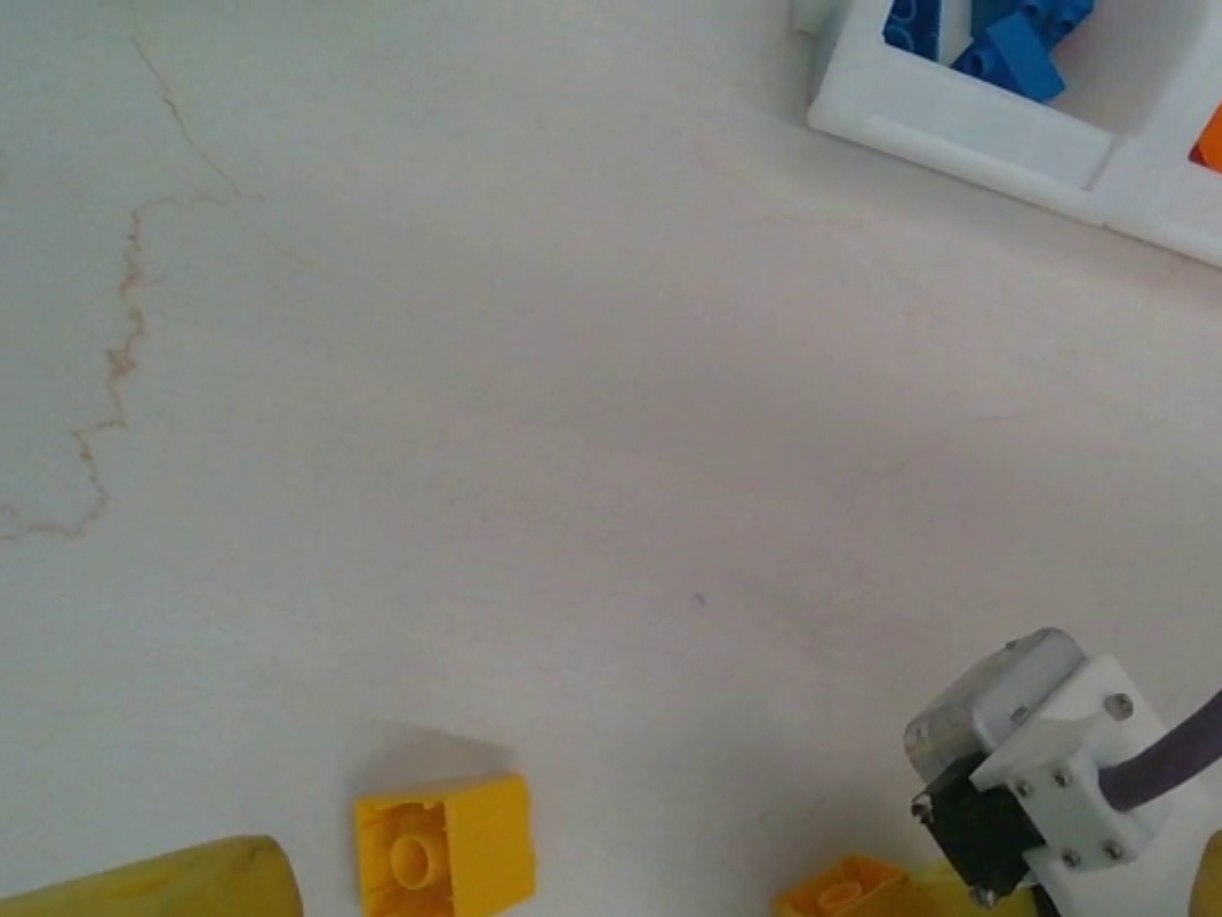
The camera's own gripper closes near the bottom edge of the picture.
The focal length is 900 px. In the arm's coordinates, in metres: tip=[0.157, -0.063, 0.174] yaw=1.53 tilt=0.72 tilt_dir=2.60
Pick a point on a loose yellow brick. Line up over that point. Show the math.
Loose yellow brick: at (445, 851)
Where the gripper would land: (512, 773)
Offset right in the picture ≈ -0.017 m
Offset up in the picture ≈ -0.017 m
Picture right, in the arm's axes = (cos(yaw), sin(yaw)) = (cos(1.53), sin(1.53)) = (0.041, 0.999)
Picture up, in the arm's axes = (-sin(yaw), cos(yaw)) = (-0.999, 0.041)
Move = offset right × picture right + offset up × picture up = -0.017 × (0.041, 0.999) + (-0.017) × (-0.999, 0.041) = (0.016, -0.018) m
New position = tip + move = (0.157, -0.063) + (0.016, -0.018) = (0.173, -0.081) m
Distance to move = √(0.016² + (-0.018)²) = 0.024 m
Already lined up (within 0.02 m)? 0.024 ≥ 0.02, so no
